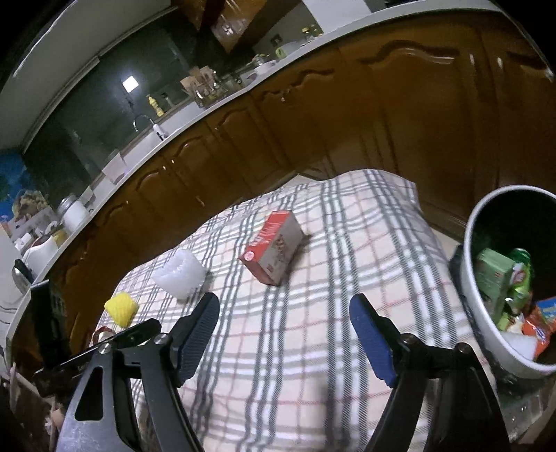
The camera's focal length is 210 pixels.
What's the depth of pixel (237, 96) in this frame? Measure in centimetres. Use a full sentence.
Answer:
The picture puts pixel (237, 96) at a depth of 114.9 cm.
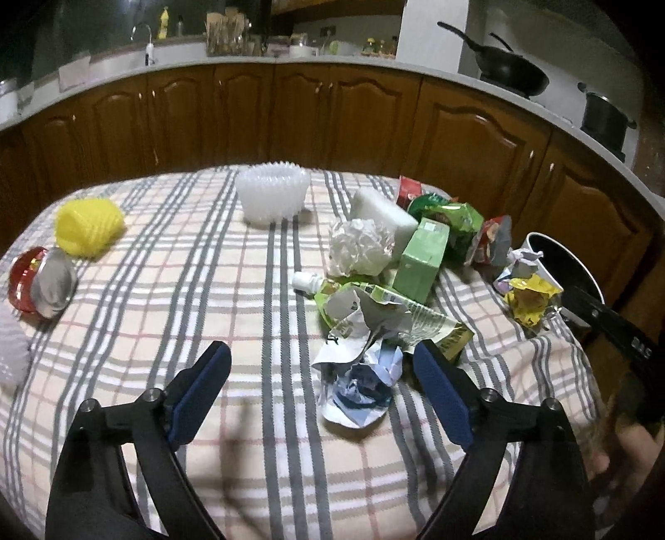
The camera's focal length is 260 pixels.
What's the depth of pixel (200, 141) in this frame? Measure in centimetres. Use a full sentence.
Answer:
The picture puts pixel (200, 141) at a depth of 111.4 cm.
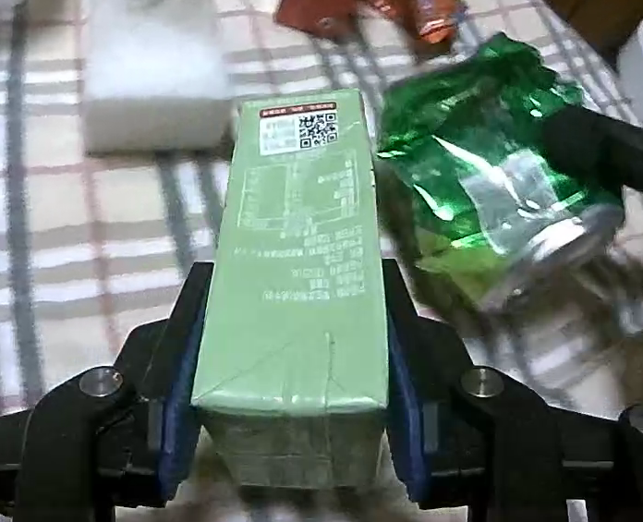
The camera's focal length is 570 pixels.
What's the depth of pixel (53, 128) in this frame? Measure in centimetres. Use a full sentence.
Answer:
The picture puts pixel (53, 128) at a depth of 17.9 cm.
